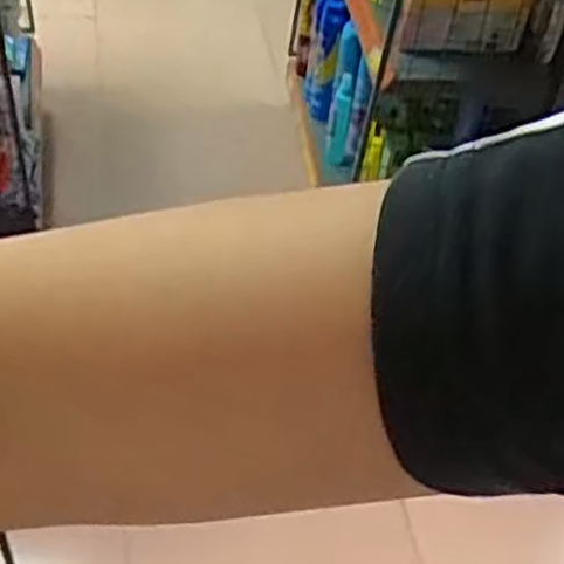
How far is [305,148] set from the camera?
99.76 inches

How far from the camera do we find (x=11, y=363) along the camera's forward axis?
19.0 centimetres

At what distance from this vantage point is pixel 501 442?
0.656 ft

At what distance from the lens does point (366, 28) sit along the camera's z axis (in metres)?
2.104

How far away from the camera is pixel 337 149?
251.6cm

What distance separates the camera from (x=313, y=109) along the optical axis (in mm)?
2386

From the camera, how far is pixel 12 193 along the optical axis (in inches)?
75.70
